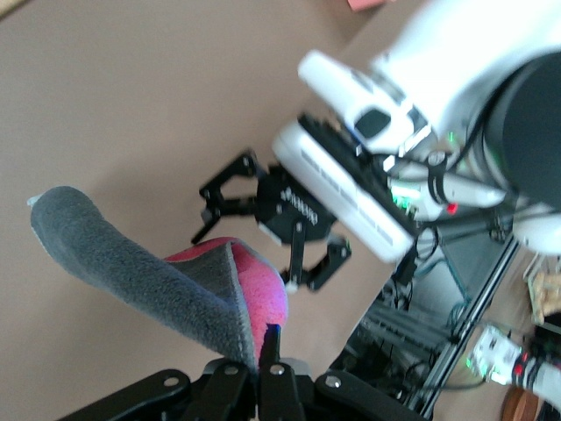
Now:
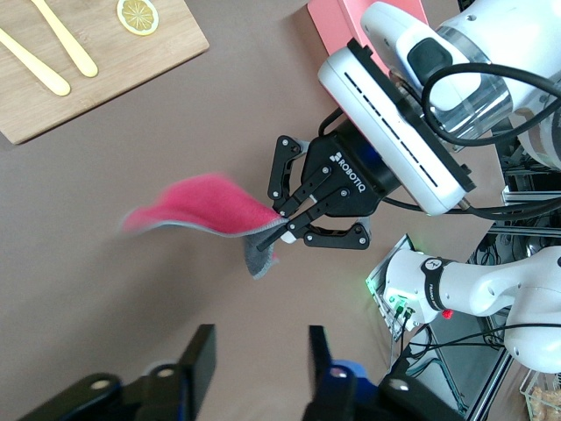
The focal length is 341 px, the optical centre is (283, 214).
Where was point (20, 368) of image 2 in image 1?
[21, 299]
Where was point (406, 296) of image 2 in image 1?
[408, 196]
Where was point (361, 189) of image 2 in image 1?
moved
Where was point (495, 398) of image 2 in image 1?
[499, 287]
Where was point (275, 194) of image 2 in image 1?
moved
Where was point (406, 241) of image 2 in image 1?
hidden
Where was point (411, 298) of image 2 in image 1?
[414, 197]
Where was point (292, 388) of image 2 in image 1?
[299, 295]
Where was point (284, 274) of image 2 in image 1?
hidden
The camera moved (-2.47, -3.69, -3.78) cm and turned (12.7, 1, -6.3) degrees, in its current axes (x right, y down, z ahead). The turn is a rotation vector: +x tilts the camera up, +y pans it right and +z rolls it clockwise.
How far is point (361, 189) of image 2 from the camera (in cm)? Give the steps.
In image 1: it moved, so can't triangulate
Estimated depth ≈ 25.7 cm
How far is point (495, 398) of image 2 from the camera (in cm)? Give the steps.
In image 1: (499, 287)
Lens distortion: small
Without the rotation = (499, 287) rotated by (-12.7, -1, 6.3) degrees = (494, 396)
Shift in y = 396 - 398 = -2 px, too small to triangulate
Estimated depth ≈ 123.2 cm
